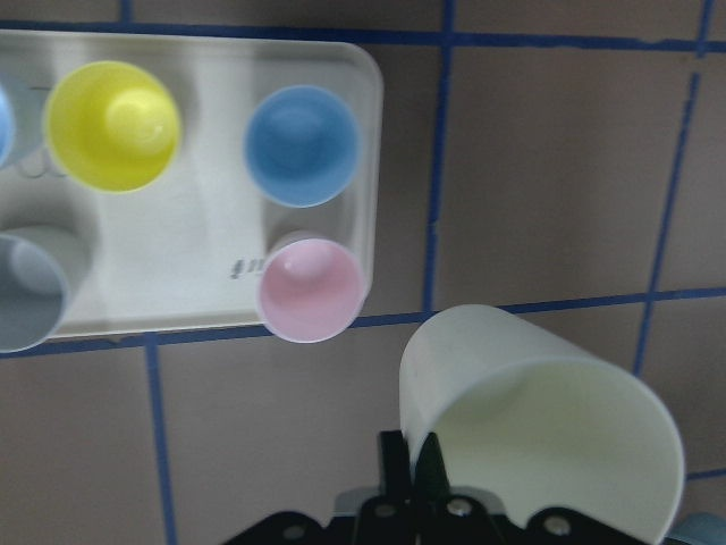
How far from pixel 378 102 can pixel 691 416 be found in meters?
0.48

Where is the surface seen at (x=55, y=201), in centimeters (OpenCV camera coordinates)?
(-22.2, -5.2, 37.4)

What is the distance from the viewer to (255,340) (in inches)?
18.18

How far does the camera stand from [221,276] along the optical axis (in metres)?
0.43

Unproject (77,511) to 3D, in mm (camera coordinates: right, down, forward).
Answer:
(-242, 199, 440)

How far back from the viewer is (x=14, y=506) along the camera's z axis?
0.42m

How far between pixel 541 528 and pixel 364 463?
1.515 feet

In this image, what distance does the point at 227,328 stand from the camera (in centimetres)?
44.8

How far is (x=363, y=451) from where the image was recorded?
0.54 meters

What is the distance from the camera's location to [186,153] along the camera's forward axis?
0.40 metres

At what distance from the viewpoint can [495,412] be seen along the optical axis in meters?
0.22

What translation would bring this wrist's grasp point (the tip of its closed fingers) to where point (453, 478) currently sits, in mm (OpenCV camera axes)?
(20, 18, 33)

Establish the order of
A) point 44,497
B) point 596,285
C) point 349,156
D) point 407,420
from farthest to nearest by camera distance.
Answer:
point 596,285 → point 44,497 → point 349,156 → point 407,420

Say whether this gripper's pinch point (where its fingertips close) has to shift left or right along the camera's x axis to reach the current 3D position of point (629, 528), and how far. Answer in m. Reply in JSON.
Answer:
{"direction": "right", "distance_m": 0.068}

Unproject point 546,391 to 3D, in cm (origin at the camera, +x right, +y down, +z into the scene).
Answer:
(7.1, 4.6, 20.7)

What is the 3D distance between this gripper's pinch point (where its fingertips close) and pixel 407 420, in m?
0.01

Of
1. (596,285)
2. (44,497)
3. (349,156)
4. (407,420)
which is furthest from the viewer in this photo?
(596,285)

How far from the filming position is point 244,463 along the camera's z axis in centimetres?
49.1

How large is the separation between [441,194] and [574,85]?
147mm

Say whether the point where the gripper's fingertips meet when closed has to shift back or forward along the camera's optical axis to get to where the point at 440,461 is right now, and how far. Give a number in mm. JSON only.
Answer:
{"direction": "back", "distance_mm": 23}

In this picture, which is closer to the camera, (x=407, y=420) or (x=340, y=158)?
(x=407, y=420)

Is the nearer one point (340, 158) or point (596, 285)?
point (340, 158)

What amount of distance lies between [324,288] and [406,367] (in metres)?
0.22

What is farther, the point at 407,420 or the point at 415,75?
the point at 415,75

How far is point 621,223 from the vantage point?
1.635 ft

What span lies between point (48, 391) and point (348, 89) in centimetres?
34.1

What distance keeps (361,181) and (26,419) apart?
0.33 metres
